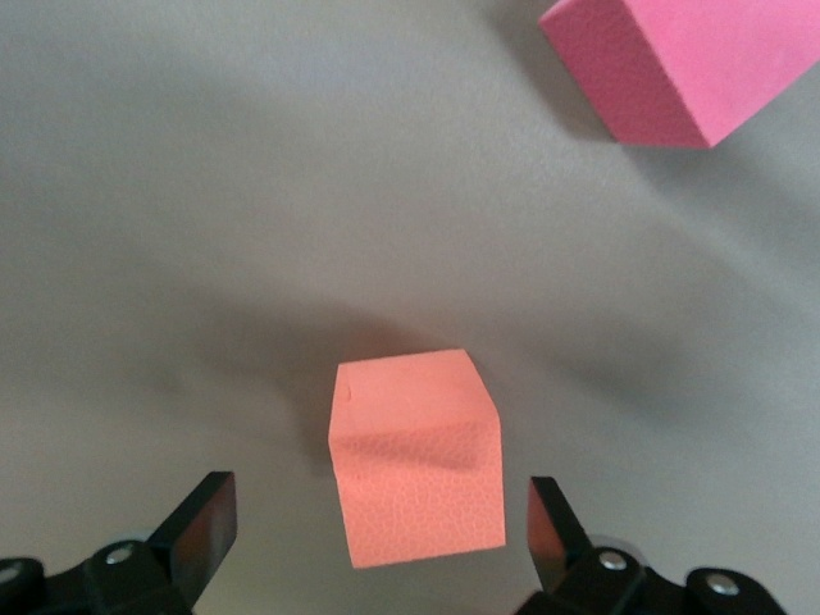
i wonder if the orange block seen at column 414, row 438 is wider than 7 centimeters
no
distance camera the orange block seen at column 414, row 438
Estimated at 16.4 centimeters.
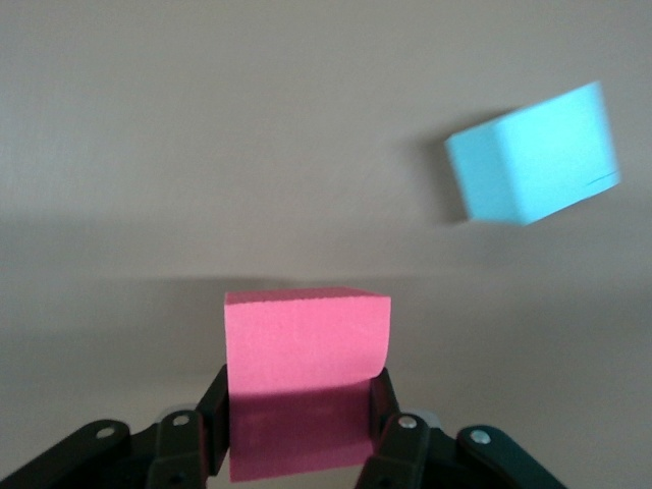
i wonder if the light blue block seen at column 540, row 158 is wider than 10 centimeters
no
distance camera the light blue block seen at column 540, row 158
Estimated at 20.8 centimeters.
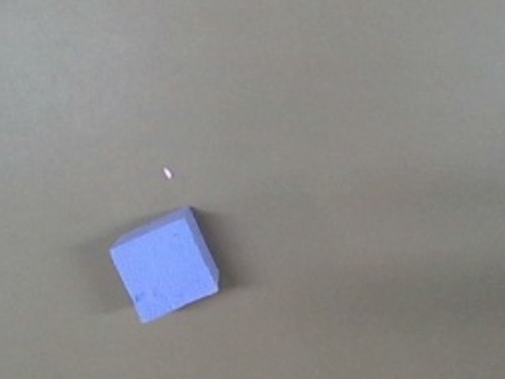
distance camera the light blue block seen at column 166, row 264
Estimated at 56.4 centimeters.
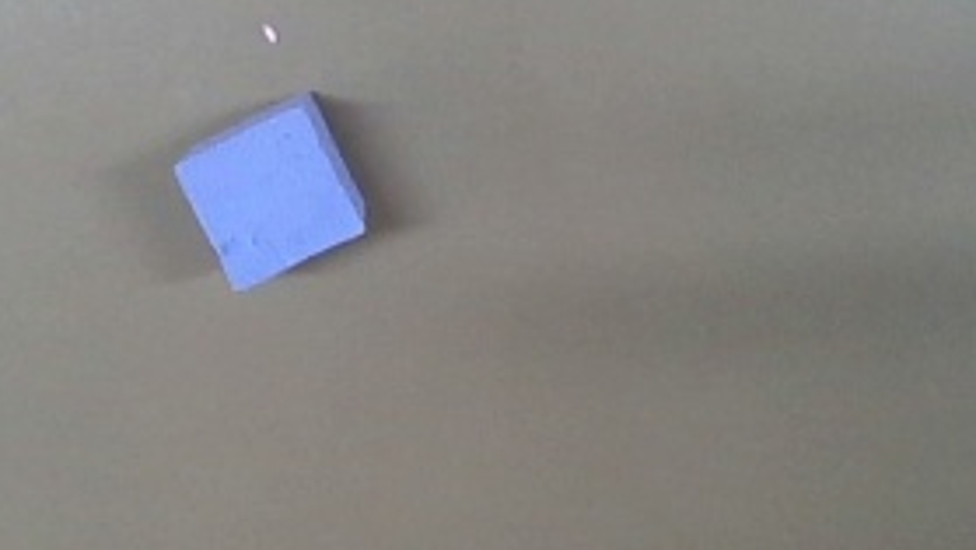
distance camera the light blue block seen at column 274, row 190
Estimated at 56.8 centimeters.
